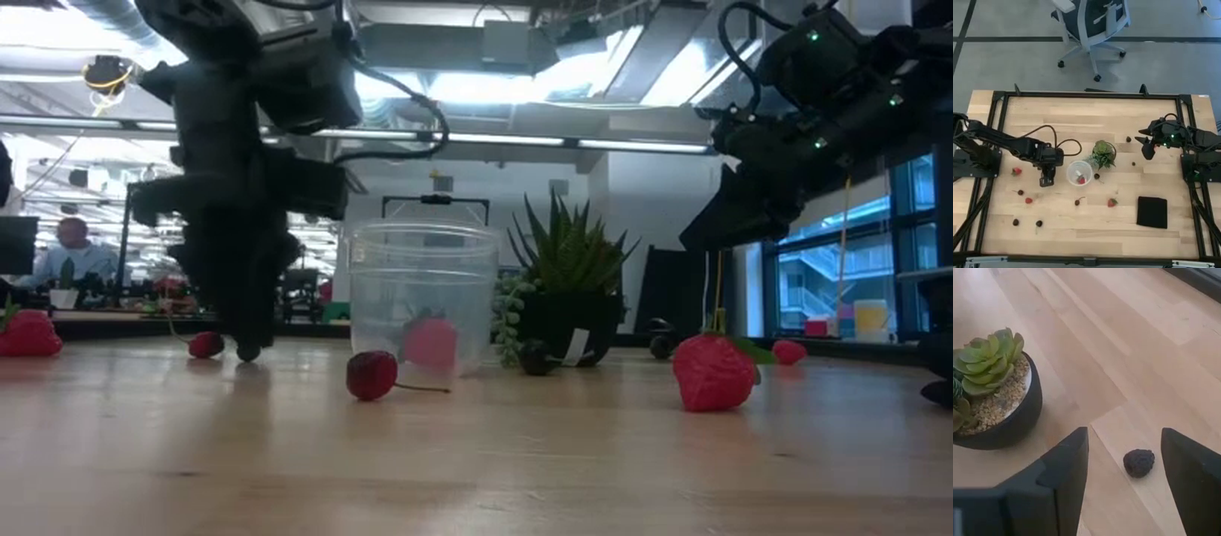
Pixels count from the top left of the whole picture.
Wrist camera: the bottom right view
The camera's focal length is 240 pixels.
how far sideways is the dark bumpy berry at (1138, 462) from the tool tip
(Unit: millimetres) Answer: 18 mm to the right
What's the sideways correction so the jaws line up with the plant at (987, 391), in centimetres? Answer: 10.4 cm to the left
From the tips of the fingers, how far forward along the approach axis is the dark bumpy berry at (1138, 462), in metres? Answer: 0.075 m
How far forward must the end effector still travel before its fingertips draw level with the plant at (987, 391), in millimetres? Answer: 84 mm
